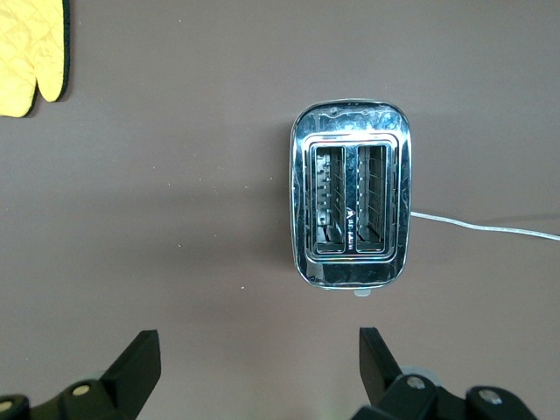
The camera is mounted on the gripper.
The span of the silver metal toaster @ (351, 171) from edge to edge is 151 mm.
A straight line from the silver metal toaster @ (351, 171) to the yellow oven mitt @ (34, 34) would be 596 mm long.
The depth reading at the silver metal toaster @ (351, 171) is 435 mm.
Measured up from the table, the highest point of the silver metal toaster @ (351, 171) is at 179 mm.
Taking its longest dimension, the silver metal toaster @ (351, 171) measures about 243 mm.
